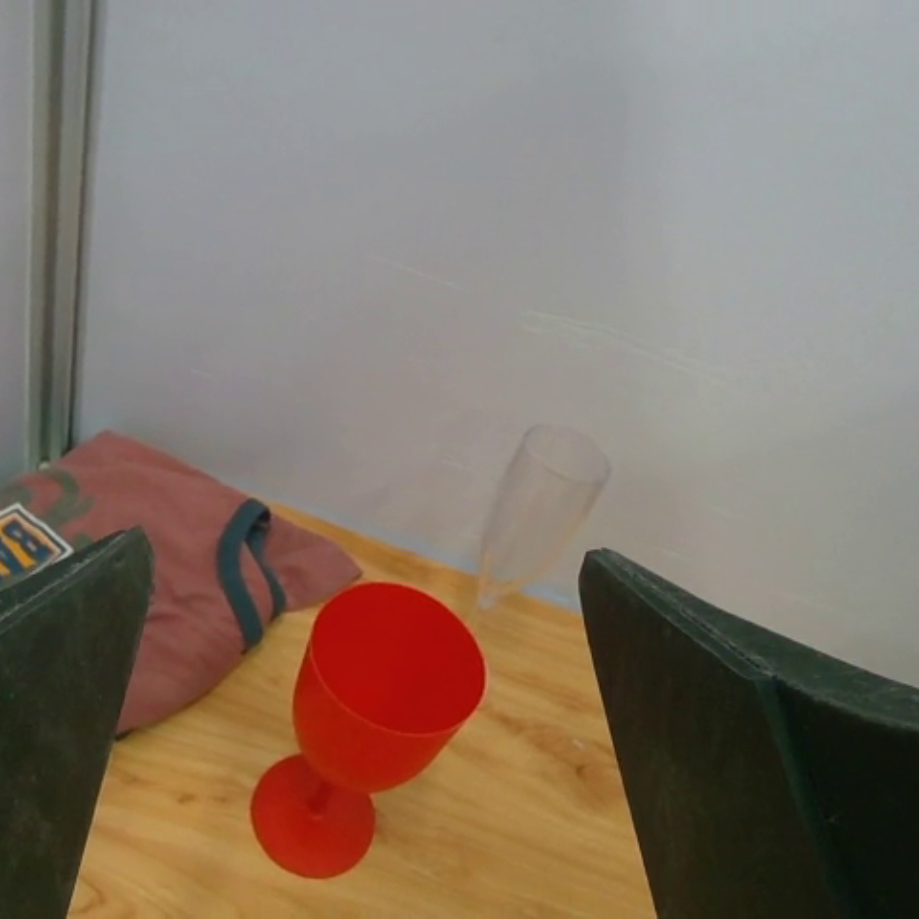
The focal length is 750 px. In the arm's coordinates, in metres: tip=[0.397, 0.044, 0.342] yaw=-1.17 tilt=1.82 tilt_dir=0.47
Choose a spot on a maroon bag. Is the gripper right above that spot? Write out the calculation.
Maroon bag: at (173, 556)
Going straight down, the gripper lands: below the image
Offset right in the image ~ -0.064 m
Offset up in the image ~ 0.278 m
Image right, in the arm's axes = (cos(yaw), sin(yaw)) = (cos(-1.17), sin(-1.17)) = (0.390, -0.921)
Image up, in the arm's axes = (-sin(yaw), cos(yaw)) = (0.921, 0.390)
Move = offset right * image right + offset up * image up = -0.064 * (0.390, -0.921) + 0.278 * (0.921, 0.390) = (0.231, 0.167) m
Target = tip + move = (0.397, 0.044) + (0.231, 0.167) = (0.628, 0.211) m
Distance to move = sqrt(0.231**2 + 0.167**2) = 0.285 m
Lined up (within 0.02 m)? 0.285 >= 0.02, so no
